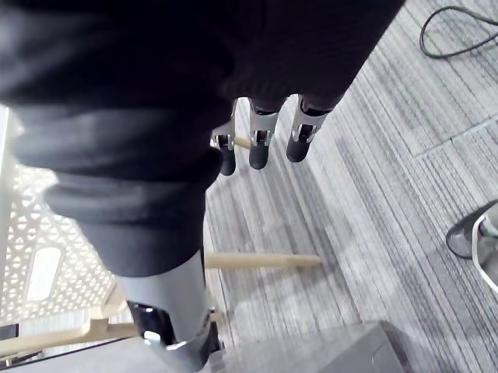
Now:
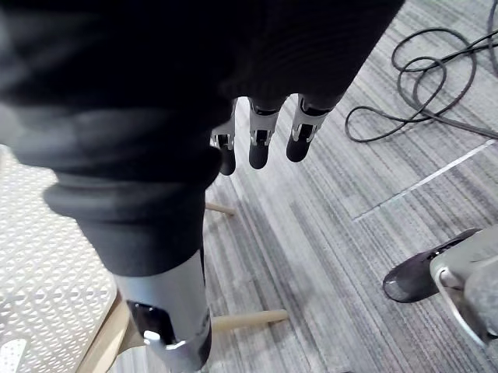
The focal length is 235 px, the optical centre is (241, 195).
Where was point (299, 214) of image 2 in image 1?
[345, 153]
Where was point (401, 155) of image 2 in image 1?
[491, 73]
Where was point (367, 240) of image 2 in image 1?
[429, 181]
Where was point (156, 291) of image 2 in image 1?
on the gripper
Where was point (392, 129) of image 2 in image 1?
[483, 39]
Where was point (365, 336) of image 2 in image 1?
[408, 287]
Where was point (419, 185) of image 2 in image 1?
out of view
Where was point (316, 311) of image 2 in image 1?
[353, 259]
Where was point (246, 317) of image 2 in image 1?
[277, 256]
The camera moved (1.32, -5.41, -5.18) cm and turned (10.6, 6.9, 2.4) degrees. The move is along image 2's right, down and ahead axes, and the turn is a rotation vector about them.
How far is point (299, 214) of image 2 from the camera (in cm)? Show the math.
Match in image 1: (345, 153)
Lens distortion: small
Without the rotation = (345, 153) rotated by (-10.6, -6.9, -2.4) degrees = (310, 194)
Parallax in y = 194 - 214 = -20 px
Pixels from centre = 194 - 195 = -1 px
Depth = (focal length × move down - pixels from centre × move ahead) / parallax = (235 × (-5.41) - (-1) × (-5.18)) / (-20) = (-1271.35 - 5.18) / (-20) = -1276.53 / (-20) = 63.8 cm
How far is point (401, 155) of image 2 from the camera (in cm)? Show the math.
Match in image 1: (491, 73)
Lens distortion: too large to triangulate
Estimated depth ≈ 50.6 cm
